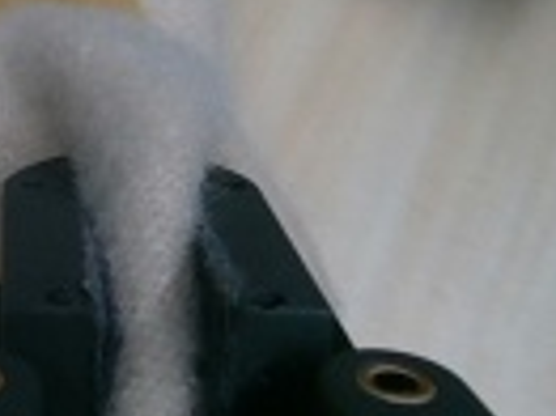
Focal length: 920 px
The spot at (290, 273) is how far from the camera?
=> The depth is 89 mm.
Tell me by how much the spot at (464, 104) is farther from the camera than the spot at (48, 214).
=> Approximately 124 mm.
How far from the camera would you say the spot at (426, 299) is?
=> I'd estimate 189 mm.
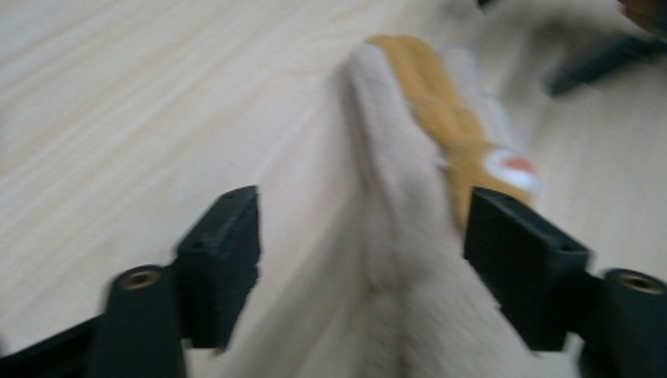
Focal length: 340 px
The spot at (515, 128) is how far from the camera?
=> The depth is 214 mm.
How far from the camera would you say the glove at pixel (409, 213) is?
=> I'd estimate 159 mm.
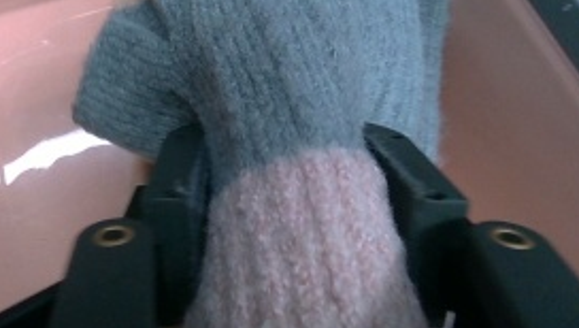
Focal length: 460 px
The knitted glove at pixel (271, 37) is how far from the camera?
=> The depth is 88 mm.
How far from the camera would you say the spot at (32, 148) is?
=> I'd estimate 167 mm.
